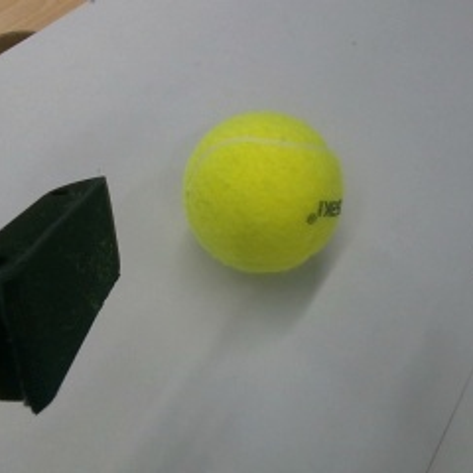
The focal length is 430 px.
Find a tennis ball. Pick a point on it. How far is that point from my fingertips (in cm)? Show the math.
Where the fingertips would meet: at (290, 218), depth: about 10.8 cm
Tennis ball: at (261, 170), depth: about 14.9 cm
Forward = object depth - fingertip depth = 14.9 - 10.8 = 4.1 cm
Right of the fingertips: about -0.8 cm
Down from the fingertips: about -1.8 cm
Distance = sqrt(forward^2 + right^2 + down^2) = sqrt(4.1^2 + (-0.8)^2 + (-1.8)^2) = 4.5 cm
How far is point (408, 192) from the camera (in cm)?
23.2
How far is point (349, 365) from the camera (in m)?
0.184
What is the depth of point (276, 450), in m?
0.165
